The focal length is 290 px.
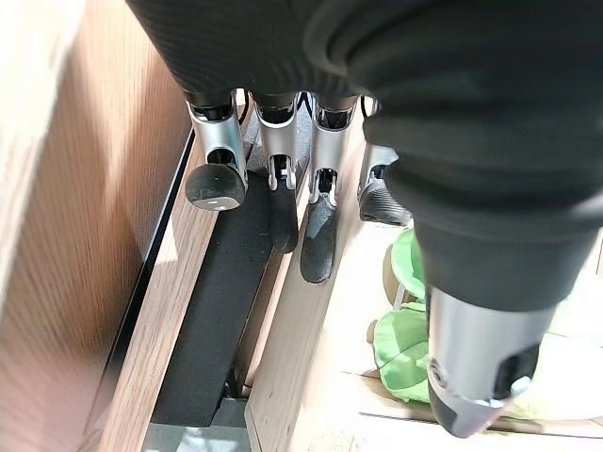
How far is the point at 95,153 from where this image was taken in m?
0.11

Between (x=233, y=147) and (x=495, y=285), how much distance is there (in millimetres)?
96

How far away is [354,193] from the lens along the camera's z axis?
0.14 m

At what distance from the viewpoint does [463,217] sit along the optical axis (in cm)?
6.1

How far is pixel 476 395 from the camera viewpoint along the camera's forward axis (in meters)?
0.08

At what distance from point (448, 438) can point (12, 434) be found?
8.77 inches

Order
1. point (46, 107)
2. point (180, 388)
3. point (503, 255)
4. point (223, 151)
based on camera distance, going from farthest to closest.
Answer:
point (180, 388) > point (223, 151) > point (46, 107) > point (503, 255)

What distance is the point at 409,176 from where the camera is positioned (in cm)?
6.7

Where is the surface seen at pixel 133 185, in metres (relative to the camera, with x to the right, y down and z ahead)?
(-0.090, -0.030, 0.152)

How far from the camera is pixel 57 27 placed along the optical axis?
0.08 metres

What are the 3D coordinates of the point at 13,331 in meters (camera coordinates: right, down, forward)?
(-0.100, 0.030, 0.100)

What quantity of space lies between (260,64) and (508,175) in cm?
6.2

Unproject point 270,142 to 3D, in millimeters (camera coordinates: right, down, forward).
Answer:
(-16, -45, 130)

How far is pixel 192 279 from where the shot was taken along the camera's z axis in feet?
0.47

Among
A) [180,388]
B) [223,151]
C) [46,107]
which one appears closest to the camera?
[46,107]

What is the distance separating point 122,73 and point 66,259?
0.246 ft

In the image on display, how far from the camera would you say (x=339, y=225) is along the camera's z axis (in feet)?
0.45

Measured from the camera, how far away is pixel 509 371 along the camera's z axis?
74mm

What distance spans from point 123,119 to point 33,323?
0.284ft

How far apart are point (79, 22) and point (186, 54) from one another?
0.04 m

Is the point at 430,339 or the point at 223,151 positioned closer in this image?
the point at 430,339

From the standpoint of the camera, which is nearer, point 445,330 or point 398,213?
point 445,330

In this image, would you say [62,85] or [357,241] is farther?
[357,241]
